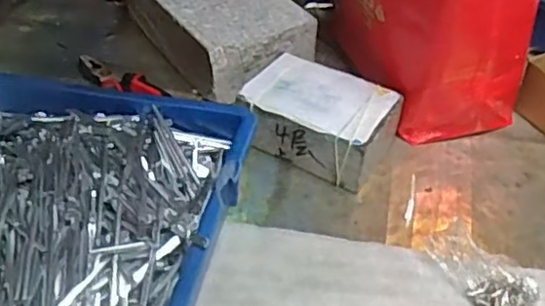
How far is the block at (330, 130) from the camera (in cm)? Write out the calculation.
Endpoints: (240, 89), (389, 148)
Actual size ≈ 17.0 cm
Size in pixels = √((389 − 240)² + (148 − 89)²) = 160 px
Focal length ≈ 640 px
Depth = focal length × actual size / size in pixels = 640 × 17.0 / 160 = 68.0 cm
